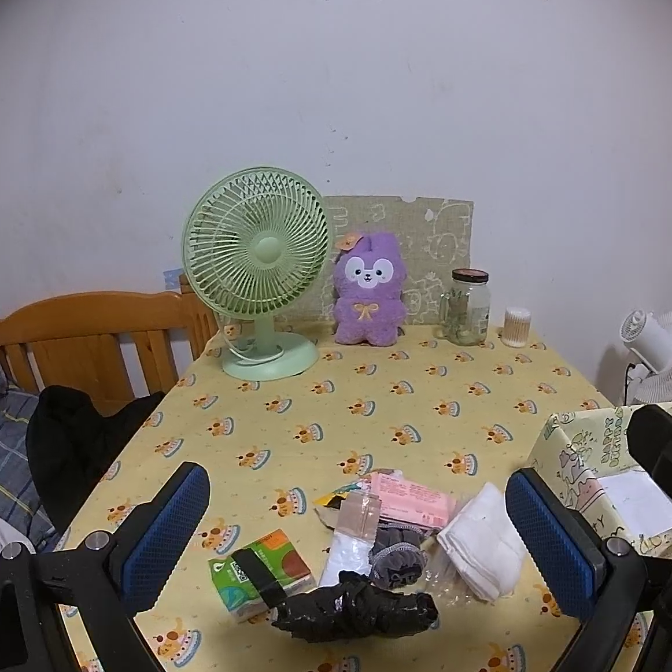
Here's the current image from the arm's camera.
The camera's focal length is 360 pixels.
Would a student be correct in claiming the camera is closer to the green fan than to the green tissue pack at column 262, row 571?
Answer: no
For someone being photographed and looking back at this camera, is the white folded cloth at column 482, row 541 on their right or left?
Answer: left
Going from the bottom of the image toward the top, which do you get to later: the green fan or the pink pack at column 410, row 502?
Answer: the green fan
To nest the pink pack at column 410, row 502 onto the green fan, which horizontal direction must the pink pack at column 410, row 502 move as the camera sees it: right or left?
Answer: left
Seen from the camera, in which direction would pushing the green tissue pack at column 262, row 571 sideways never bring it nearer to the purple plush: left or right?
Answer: left
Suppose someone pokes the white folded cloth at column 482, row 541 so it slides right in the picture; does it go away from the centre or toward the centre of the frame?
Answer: away from the centre
